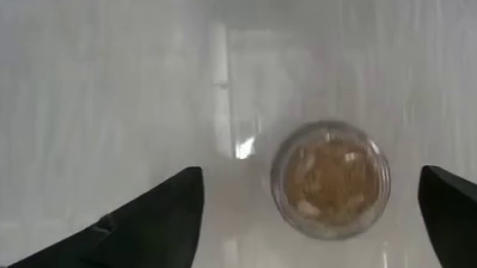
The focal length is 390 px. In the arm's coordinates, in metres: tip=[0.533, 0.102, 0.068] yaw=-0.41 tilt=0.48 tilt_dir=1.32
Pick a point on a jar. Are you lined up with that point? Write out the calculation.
Jar: at (330, 180)
Where the gripper would land: (320, 186)
Offset right in the image ≈ 0.003 m
Offset up in the image ≈ 0.001 m
Image right, in the arm's axes = (cos(yaw), sin(yaw)) = (cos(-0.41), sin(-0.41)) = (0.917, -0.399)
Image up, in the arm's axes = (-sin(yaw), cos(yaw)) = (0.399, 0.917)
Move = offset right · image right + offset up · image up = 0.003 · (0.917, -0.399) + 0.001 · (0.399, 0.917) = (0.003, 0.000) m
Goal = tip + move = (0.533, 0.102) + (0.003, 0.000) = (0.536, 0.102) m
Length of the move = √(0.003² + 0.000²) = 0.003 m
Lined up (within 0.02 m)? 0.003 < 0.02, so yes
